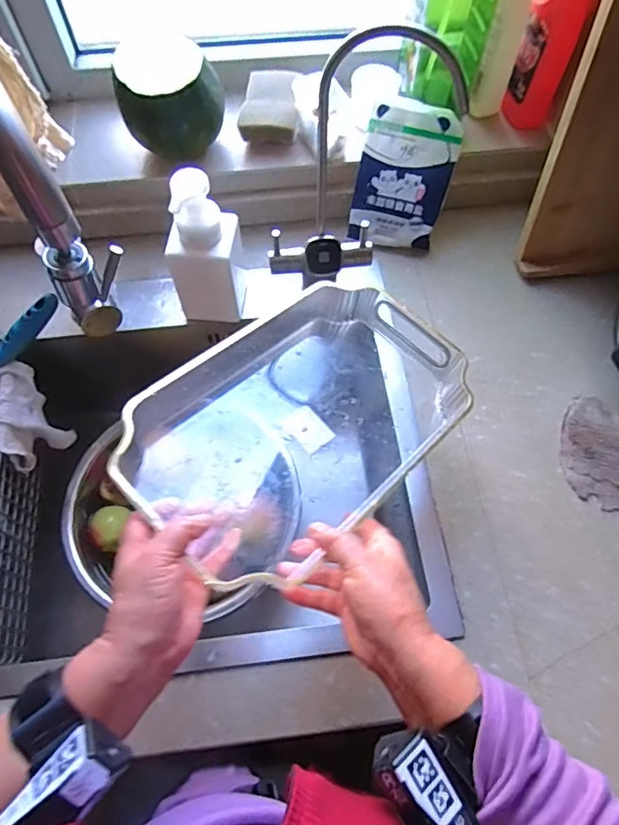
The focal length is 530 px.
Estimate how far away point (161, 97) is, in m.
0.550
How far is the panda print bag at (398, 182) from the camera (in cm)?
65.0
